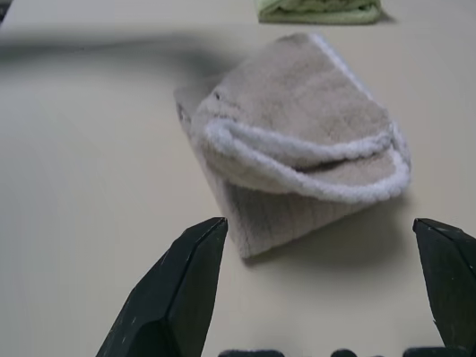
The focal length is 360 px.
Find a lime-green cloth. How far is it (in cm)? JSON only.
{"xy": [318, 2], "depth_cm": 39.1}
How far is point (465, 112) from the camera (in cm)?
31.6
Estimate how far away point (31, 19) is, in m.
0.36
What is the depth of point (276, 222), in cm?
19.1
